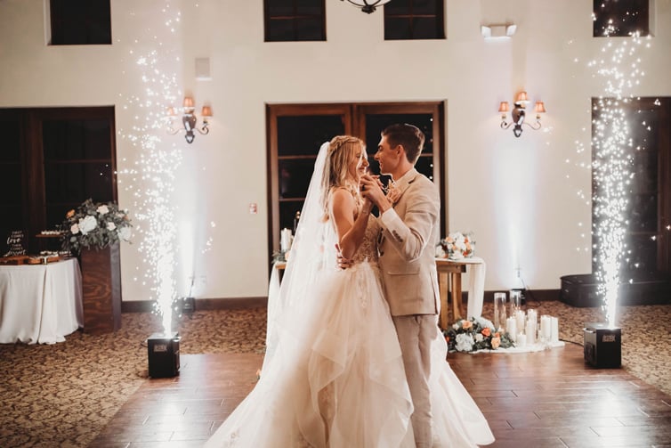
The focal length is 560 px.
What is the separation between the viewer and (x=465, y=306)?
7629 millimetres

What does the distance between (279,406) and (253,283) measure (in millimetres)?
4945

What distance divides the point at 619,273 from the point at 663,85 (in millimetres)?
2693

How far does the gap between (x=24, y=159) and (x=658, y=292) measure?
29.2ft

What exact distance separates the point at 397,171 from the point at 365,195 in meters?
0.36

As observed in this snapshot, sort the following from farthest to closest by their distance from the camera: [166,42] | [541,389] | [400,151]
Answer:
[166,42] → [541,389] → [400,151]

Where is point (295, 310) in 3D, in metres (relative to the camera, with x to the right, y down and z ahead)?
(-0.22, 0.49, 3.16)

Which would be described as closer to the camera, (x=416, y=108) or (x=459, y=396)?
(x=459, y=396)

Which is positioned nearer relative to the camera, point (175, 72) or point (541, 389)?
point (541, 389)

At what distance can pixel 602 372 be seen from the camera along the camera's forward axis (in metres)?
4.66

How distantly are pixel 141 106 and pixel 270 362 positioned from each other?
18.0ft

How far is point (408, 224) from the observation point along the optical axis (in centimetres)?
261

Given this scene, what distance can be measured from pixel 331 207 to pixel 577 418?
2.21 m

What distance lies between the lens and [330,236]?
3.30 metres

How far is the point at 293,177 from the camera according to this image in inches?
312

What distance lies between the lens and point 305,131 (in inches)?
310

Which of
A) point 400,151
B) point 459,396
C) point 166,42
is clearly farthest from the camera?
point 166,42

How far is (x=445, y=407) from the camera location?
3.11m

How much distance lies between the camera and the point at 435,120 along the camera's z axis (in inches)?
313

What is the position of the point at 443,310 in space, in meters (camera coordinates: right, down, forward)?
(1.15, 0.92, 5.92)

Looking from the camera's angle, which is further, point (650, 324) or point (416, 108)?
point (416, 108)

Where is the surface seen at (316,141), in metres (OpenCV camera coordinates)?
(-0.27, -1.17, 7.88)

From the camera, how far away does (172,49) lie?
7535 mm
